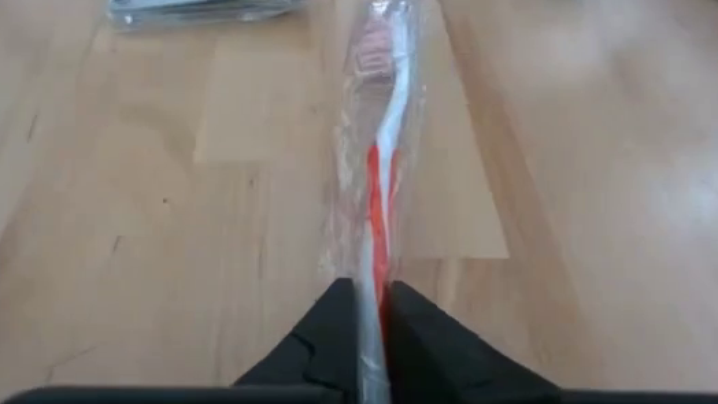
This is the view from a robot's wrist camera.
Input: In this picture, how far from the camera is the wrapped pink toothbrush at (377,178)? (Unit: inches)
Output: 4.6 in
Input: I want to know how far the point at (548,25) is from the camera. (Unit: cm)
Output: 17.7 cm
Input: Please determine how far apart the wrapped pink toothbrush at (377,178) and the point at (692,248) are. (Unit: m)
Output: 0.086 m
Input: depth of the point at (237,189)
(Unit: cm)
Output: 11.6 cm
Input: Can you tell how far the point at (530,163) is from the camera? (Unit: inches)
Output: 5.2 in
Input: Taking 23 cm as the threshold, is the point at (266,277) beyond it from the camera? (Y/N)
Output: N
